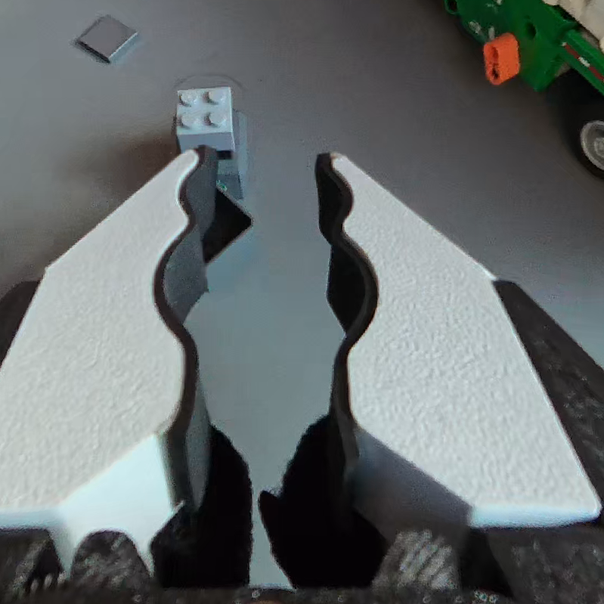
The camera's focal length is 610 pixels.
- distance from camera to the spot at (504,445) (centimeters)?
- About 7.4 centimeters.
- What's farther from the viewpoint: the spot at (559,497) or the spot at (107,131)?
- The spot at (107,131) is further.
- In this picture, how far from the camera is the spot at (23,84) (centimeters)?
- Roughly 21.2 centimeters from the viewpoint.
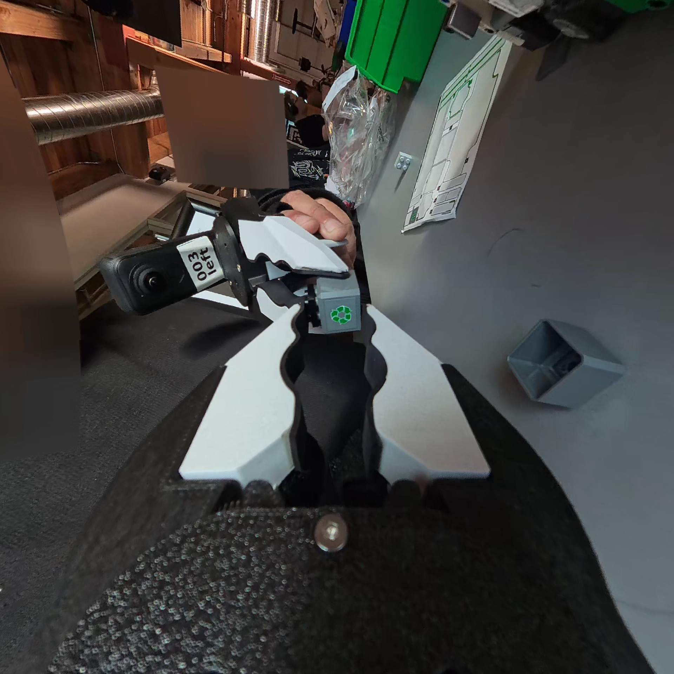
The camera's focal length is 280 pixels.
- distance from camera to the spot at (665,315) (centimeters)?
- About 9.0 centimeters.
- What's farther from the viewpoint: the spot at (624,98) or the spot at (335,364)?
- The spot at (335,364) is further.
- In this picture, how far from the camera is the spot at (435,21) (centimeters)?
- Roughly 34.1 centimeters from the viewpoint.
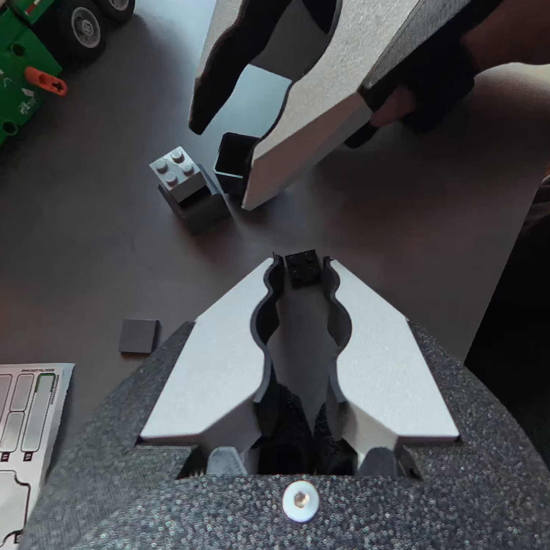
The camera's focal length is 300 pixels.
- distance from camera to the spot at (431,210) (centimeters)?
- About 15.7 centimeters.
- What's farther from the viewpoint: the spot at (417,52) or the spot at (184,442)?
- The spot at (417,52) is further.
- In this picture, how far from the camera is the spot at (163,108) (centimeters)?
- Roughly 19.0 centimeters from the viewpoint.
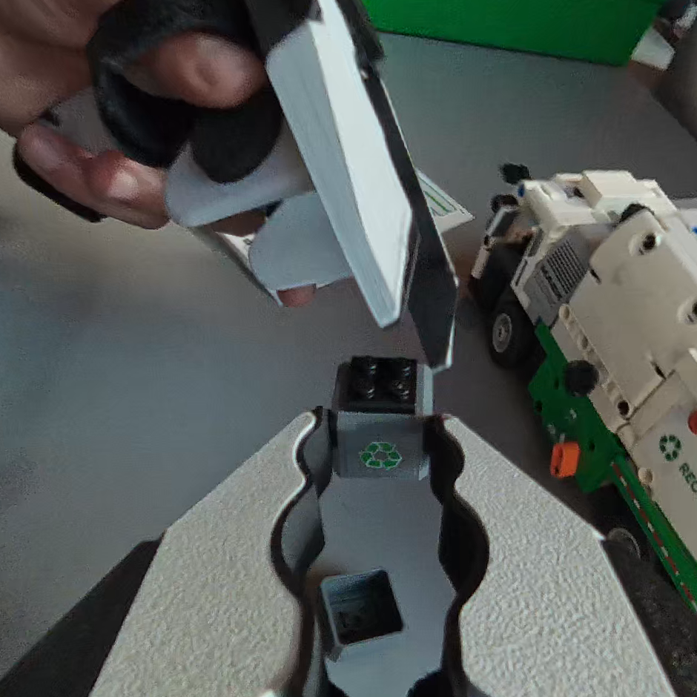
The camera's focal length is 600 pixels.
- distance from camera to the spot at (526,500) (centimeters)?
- About 9.8 centimeters.
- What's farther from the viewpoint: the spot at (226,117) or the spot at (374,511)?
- The spot at (374,511) is further.
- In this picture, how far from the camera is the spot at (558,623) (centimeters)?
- Roughly 7.1 centimeters from the viewpoint.
